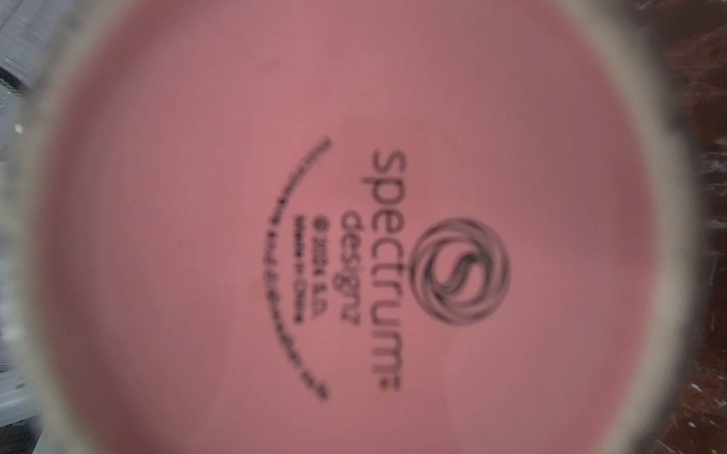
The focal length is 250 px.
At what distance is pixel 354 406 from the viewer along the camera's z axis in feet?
0.143

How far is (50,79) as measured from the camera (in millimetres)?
49

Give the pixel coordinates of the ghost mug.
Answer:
(236,157)

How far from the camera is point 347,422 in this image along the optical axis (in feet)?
0.144

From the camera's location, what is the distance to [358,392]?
0.044m
